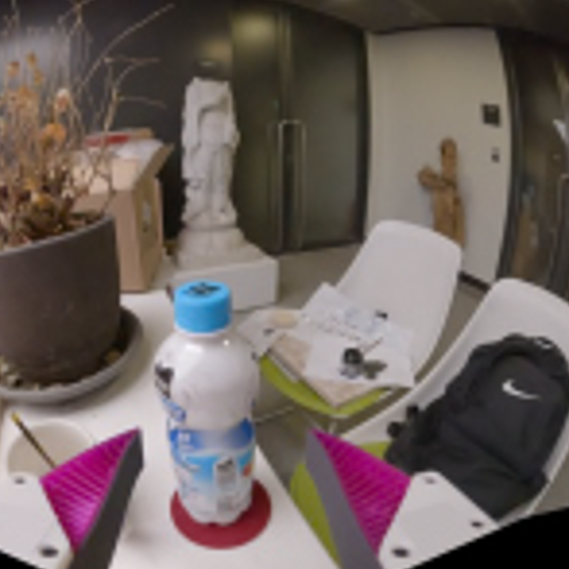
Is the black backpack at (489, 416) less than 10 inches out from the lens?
no
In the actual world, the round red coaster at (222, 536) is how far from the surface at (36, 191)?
16.3 inches
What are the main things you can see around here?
Bottle, coaster, potted plant, cup, statues, cardboard box, chairs, papers, backpack, doors
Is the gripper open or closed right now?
The gripper is open.
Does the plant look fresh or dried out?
Dried out
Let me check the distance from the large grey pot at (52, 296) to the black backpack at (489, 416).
Somewhere around 28.9 inches.
